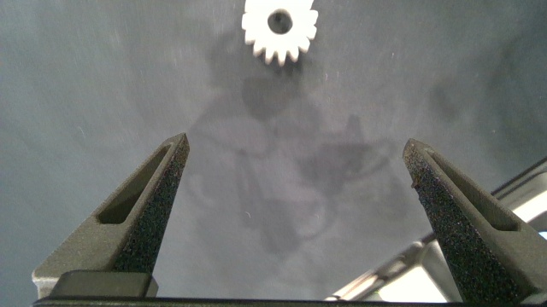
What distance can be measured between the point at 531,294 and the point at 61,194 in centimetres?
25.4

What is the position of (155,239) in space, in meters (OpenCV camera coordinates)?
(-0.038, 0.028, 0.090)

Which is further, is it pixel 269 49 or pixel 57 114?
pixel 57 114

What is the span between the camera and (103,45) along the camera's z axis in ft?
0.558

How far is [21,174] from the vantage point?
19.3cm

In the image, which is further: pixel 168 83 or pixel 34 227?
pixel 34 227

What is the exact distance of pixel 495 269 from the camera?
0.228 ft

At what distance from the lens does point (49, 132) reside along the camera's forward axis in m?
0.185

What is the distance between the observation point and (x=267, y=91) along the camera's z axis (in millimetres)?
191

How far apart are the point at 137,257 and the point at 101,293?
0.063 ft

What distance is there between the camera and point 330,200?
228 mm

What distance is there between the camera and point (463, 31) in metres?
0.192

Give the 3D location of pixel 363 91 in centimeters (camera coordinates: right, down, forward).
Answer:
(6.5, -4.4, 19.9)

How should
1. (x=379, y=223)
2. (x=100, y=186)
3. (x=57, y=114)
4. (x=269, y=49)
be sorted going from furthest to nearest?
(x=379, y=223) → (x=100, y=186) → (x=57, y=114) → (x=269, y=49)

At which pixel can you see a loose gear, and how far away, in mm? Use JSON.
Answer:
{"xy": [279, 31], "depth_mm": 169}

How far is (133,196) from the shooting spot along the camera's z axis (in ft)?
0.287

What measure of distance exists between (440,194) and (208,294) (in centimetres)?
22.5

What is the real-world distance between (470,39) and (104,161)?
274 mm
